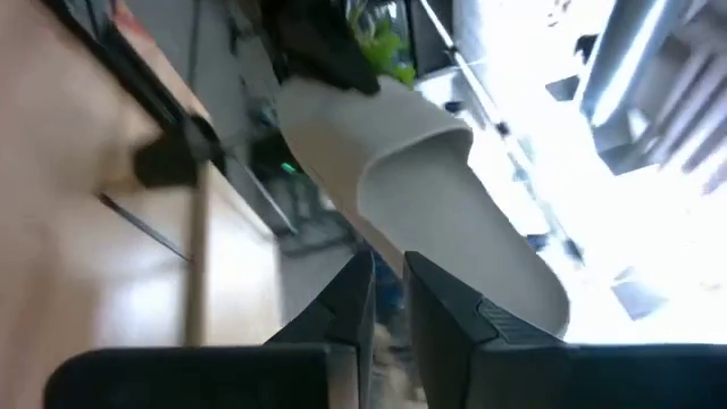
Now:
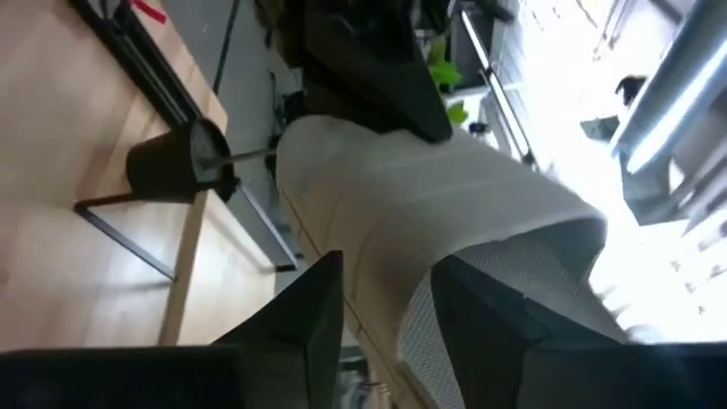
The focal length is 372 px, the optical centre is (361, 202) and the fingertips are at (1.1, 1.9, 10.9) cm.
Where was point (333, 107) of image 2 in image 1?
[309, 74]
